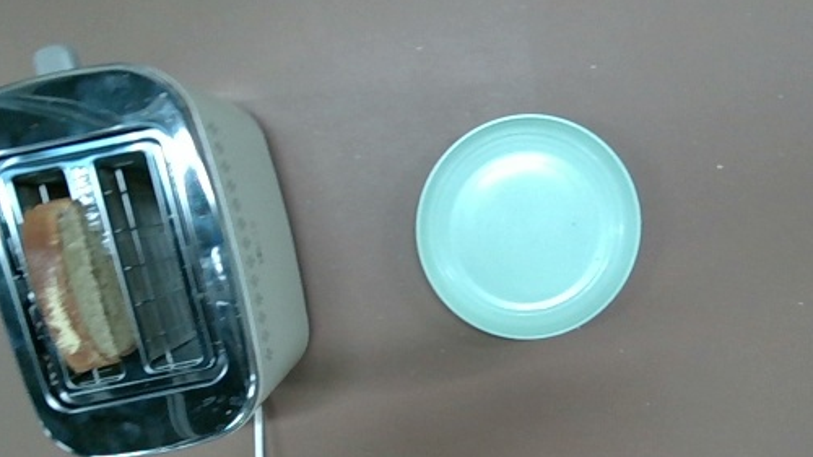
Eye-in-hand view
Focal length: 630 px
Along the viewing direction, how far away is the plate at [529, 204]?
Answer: It's roughly 57.2 cm from the lens.
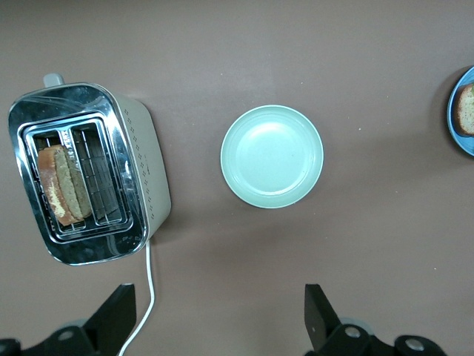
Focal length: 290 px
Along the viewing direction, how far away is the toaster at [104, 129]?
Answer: It's roughly 38.1 cm from the lens.
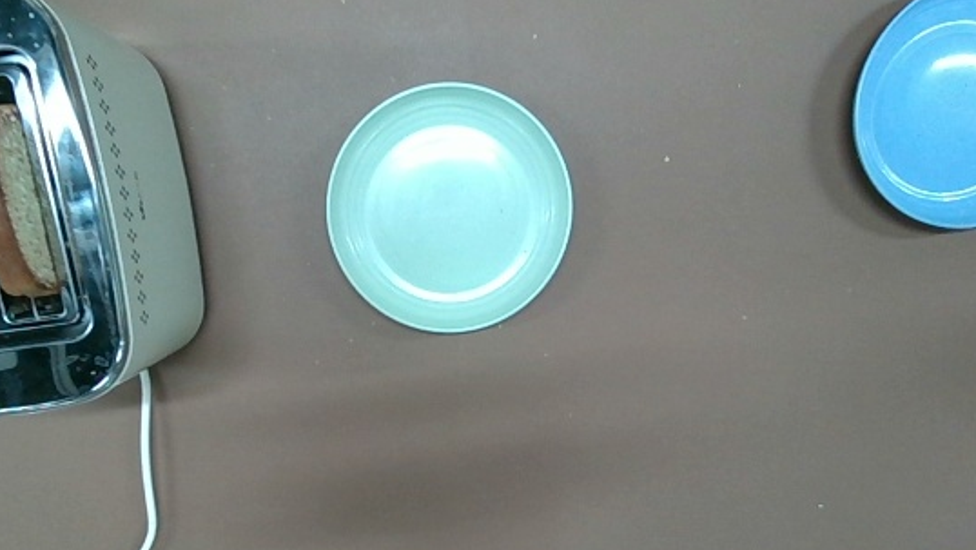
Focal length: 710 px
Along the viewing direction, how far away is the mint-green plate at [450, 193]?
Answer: It's roughly 58.1 cm from the lens.
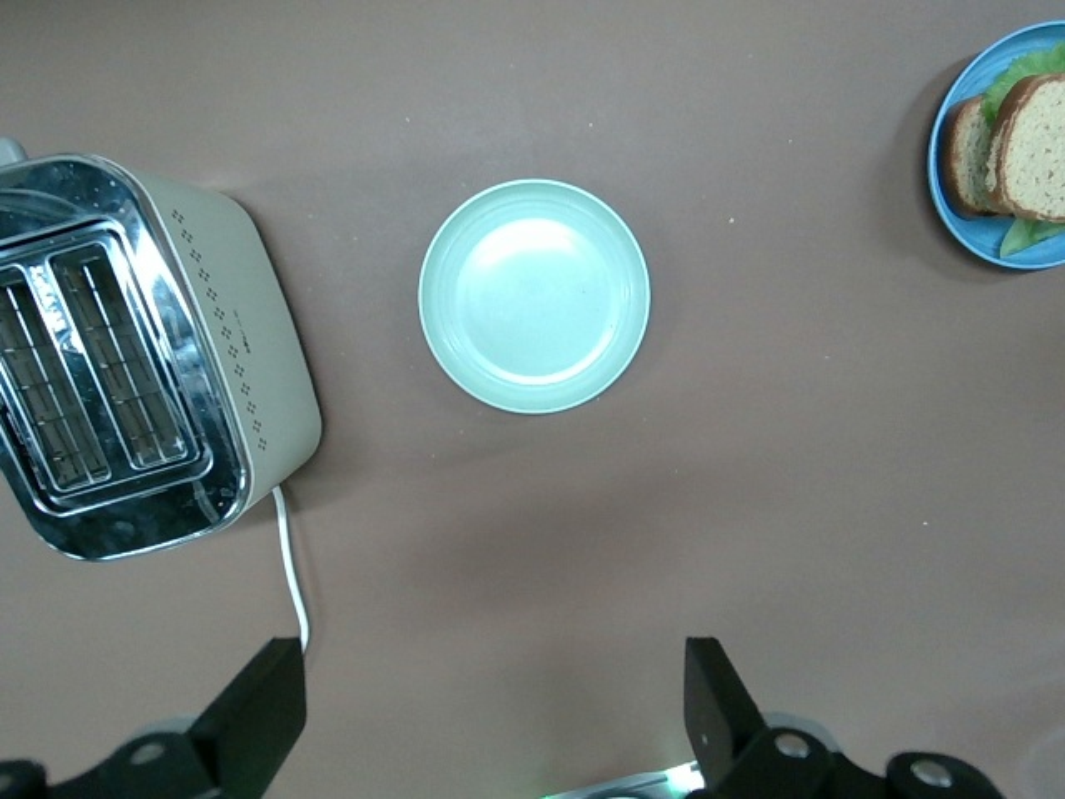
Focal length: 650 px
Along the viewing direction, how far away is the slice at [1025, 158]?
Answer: It's roughly 49.9 cm from the lens.
